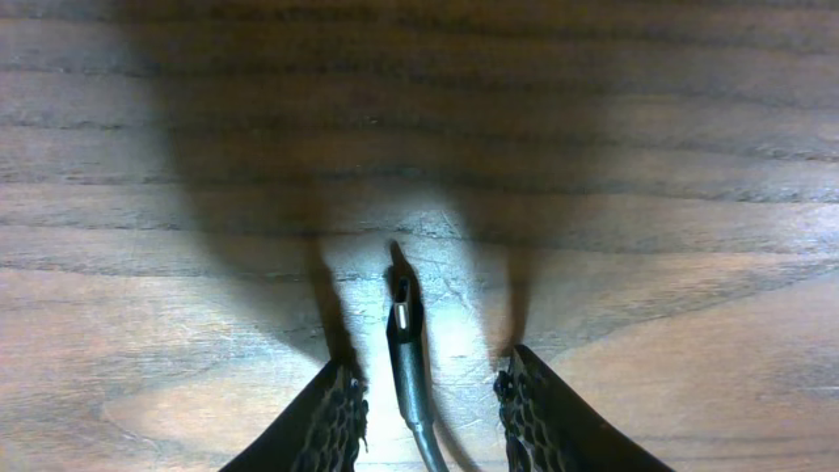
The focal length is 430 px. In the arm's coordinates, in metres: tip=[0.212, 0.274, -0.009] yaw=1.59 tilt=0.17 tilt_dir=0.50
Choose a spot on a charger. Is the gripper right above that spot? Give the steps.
Charger: at (405, 333)
Spot straight below the gripper: (414, 386)
Gap right in the image ≈ -0.002 m
Gap up in the image ≈ 0.016 m
Image right, in the arm's axes = (cos(yaw), sin(yaw)) = (cos(1.59), sin(1.59)) = (-0.019, 1.000)
Image up, in the arm's axes = (-sin(yaw), cos(yaw)) = (-1.000, -0.019)
Move = gap right * image right + gap up * image up = -0.002 * (-0.019, 1.000) + 0.016 * (-1.000, -0.019) = (-0.016, -0.002) m
New position = tip + move = (0.212, 0.274) + (-0.016, -0.002) = (0.196, 0.272) m
Distance to move = sqrt((-0.016)^2 + (-0.002)^2) = 0.016 m
Lined up (within 0.02 m)? 0.016 < 0.02, so yes
